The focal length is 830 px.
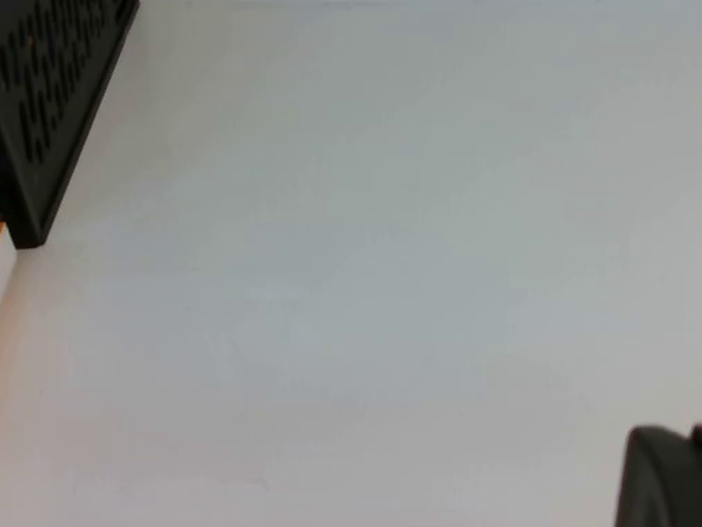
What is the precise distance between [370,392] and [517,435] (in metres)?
0.057

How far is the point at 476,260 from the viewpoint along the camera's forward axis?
383 millimetres

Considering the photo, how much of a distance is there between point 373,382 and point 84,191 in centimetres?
18.1

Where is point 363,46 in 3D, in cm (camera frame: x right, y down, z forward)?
(0.8, -13.8, 53.4)

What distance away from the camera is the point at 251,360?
13.04 inches

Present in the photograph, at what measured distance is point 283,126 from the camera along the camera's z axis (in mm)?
460

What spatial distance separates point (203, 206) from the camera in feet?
1.324

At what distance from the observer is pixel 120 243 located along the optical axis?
0.380 m

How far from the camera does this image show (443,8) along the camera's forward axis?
57.8 cm

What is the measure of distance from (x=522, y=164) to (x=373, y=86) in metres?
0.109

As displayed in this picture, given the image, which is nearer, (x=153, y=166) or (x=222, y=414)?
(x=222, y=414)

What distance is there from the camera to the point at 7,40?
0.345 meters

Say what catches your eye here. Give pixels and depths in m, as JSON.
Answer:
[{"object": "stand", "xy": [53, 79], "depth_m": 0.400}]

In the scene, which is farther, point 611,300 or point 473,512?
point 611,300

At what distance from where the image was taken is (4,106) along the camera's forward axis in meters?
0.340

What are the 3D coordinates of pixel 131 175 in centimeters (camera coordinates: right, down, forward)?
(-10.9, -4.4, 41.9)

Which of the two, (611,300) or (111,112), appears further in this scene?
(111,112)

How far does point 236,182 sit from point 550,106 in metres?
0.193
